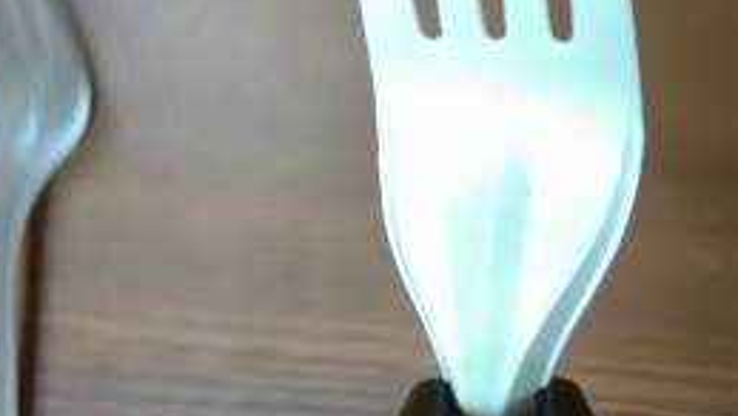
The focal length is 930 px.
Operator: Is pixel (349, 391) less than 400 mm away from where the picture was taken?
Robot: yes
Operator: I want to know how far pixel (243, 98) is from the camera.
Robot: 187 mm
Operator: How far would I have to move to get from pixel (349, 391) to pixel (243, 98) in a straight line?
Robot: 62 mm
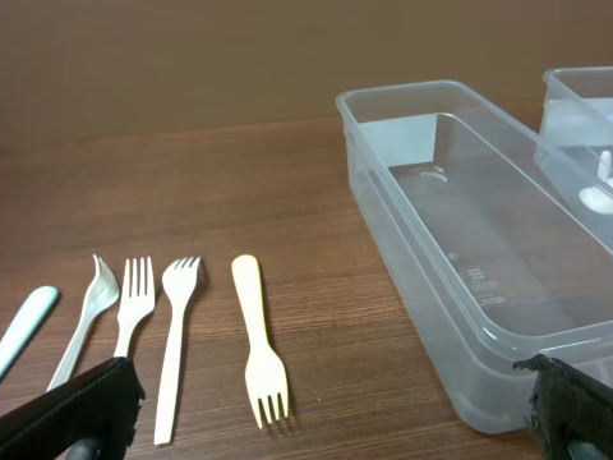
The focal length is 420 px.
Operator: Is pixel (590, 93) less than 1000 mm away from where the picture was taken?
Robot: yes
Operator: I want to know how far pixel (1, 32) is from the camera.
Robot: 513 mm
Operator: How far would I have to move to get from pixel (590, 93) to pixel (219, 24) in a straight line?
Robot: 440 mm
